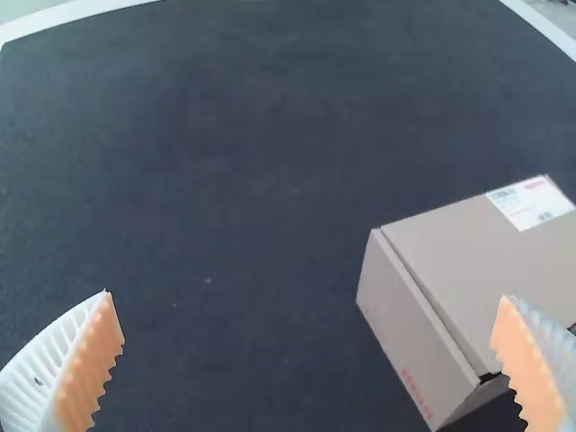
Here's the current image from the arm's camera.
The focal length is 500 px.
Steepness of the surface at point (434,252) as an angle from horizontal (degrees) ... 4
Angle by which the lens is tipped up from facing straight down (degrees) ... 42
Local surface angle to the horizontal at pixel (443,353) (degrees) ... 88
